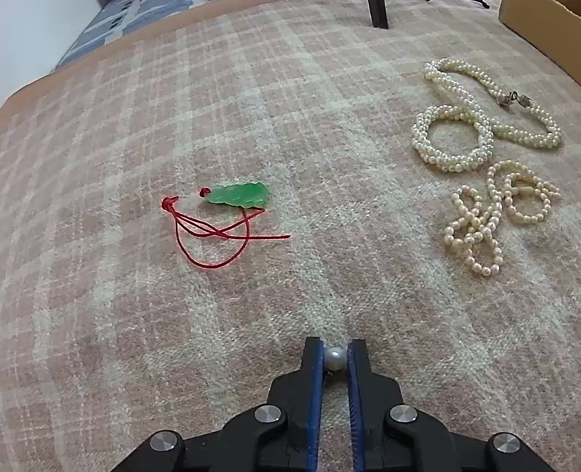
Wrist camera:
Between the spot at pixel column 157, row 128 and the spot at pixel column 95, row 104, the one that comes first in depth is the spot at pixel column 157, row 128.
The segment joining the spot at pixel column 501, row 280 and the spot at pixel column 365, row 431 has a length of 9.3 centimetres.
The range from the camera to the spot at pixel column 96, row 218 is 17.4 centimetres.
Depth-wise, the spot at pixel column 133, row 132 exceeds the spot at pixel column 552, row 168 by 6.6 centimetres.
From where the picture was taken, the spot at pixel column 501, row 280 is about 12.1 centimetres away.
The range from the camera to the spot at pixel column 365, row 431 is 6.9 centimetres.
